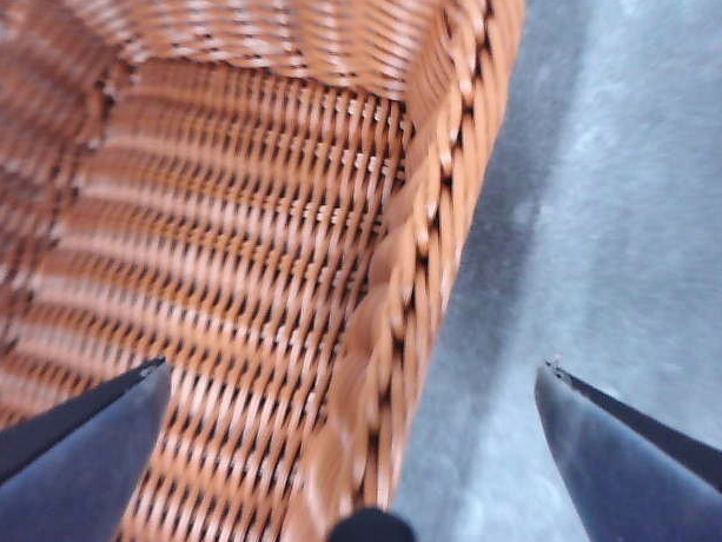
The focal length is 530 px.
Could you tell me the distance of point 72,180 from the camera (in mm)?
221

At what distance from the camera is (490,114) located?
13.2cm

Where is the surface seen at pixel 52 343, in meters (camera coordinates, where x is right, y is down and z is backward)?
(-0.120, 0.028, -0.209)

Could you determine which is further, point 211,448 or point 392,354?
point 211,448

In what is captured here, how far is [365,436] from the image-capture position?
0.406ft

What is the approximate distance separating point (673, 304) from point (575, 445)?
0.250 feet

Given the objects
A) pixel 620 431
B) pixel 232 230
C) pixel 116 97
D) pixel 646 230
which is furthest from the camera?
pixel 116 97

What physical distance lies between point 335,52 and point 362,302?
0.091 m

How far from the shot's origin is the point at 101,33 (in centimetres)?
21.7

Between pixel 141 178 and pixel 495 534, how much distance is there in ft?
0.596

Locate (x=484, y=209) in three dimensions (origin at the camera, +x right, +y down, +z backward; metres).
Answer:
(0.042, -0.021, -0.182)

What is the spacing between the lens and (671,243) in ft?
0.547

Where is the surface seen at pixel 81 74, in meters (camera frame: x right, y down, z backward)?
(-0.113, -0.079, -0.216)

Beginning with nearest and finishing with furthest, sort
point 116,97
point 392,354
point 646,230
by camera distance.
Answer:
point 392,354 → point 646,230 → point 116,97

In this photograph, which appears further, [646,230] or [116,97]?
[116,97]

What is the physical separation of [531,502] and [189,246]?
14.8 centimetres

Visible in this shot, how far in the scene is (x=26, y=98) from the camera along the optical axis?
0.659ft

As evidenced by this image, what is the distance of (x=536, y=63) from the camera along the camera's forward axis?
0.186 metres

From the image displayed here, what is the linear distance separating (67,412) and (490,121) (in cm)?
11.2

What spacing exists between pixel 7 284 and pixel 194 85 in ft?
0.357

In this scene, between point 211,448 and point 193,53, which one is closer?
point 211,448

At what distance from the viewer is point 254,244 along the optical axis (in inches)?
7.70

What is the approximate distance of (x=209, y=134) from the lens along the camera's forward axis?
21.0 centimetres
